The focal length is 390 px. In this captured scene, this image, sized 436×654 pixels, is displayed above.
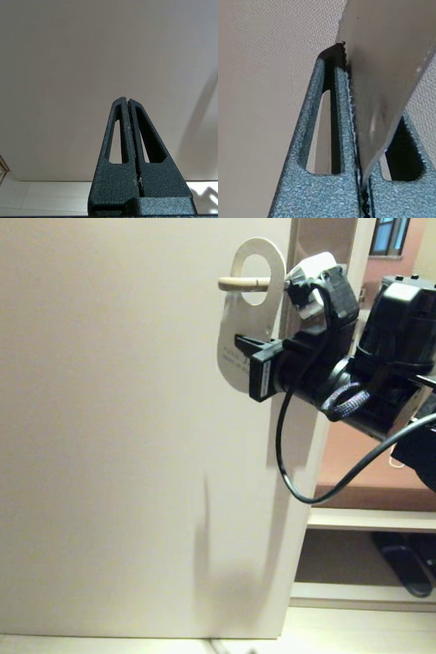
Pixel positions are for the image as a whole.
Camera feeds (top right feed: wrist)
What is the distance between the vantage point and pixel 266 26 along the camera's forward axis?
22.6 cm

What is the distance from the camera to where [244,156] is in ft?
0.956

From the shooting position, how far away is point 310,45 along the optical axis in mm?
209

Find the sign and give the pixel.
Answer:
[411, 12]

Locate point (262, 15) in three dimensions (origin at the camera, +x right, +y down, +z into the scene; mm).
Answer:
(-39, -55, 223)

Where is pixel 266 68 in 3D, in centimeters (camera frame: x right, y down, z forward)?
(-3.9, -2.6, 23.9)

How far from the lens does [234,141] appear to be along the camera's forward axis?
0.960 feet

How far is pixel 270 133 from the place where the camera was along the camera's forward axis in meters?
0.260

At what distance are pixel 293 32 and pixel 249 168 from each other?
125mm

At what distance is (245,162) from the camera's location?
0.292 m

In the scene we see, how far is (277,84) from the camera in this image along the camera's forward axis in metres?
0.238

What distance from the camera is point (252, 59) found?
9.60 inches
